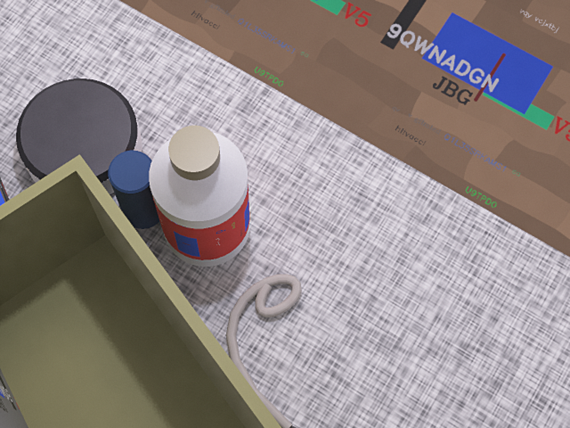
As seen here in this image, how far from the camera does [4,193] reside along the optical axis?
0.705m

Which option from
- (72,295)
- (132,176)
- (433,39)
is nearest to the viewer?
(132,176)

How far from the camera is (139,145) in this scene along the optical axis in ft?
2.364

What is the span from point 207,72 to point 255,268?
0.159 meters

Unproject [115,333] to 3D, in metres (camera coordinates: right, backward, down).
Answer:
(-0.116, -0.687, 0.081)

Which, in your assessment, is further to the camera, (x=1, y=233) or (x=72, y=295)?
(x=72, y=295)

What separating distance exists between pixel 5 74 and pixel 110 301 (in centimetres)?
19.8

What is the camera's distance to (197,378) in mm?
678

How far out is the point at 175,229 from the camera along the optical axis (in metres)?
0.648

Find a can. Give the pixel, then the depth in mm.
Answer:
(77, 128), 705 mm

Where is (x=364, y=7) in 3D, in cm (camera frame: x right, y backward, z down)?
(12.9, -163.8, -33.5)

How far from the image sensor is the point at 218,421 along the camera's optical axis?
0.668 meters

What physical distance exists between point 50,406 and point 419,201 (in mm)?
293

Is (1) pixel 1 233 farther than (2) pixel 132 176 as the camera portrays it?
No

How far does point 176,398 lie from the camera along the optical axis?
2.207ft

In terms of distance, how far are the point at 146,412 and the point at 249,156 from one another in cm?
19.8

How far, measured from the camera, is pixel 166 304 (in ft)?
2.023

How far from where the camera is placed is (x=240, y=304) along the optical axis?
2.263ft
